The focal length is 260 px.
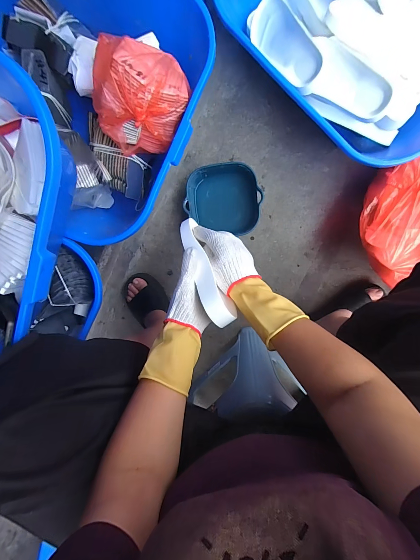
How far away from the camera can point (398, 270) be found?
55.9cm

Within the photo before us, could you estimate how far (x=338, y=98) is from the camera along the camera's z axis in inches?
22.43

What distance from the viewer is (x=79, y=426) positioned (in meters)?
0.345

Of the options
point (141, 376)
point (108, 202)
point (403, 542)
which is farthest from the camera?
point (108, 202)

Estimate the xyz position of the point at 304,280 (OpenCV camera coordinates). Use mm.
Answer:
(273, 2, 755)

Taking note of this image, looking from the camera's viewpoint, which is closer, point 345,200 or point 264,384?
point 264,384

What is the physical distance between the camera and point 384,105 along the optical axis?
52.4 centimetres

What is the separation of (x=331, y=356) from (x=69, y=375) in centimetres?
35.8

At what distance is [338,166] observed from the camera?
0.708 m

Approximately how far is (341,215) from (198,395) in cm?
67.5

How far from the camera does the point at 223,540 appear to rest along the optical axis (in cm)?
17.4

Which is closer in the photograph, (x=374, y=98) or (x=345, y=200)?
(x=374, y=98)

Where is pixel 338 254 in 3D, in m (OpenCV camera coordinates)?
(0.366, -0.073, 0.742)

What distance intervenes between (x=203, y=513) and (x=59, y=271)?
0.517 m

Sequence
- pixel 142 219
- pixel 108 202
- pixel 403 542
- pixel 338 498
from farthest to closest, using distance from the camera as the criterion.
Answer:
pixel 108 202
pixel 142 219
pixel 338 498
pixel 403 542

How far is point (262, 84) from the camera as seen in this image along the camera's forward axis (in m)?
0.693

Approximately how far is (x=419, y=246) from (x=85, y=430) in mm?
694

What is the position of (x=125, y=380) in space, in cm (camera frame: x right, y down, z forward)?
(-13.4, 16.0, 41.3)

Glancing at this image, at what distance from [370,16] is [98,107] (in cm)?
61.7

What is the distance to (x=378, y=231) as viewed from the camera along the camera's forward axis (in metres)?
0.575

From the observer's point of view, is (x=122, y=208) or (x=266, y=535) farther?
(x=122, y=208)

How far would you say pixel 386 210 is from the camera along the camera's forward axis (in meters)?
0.576

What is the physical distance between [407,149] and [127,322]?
33.94 inches
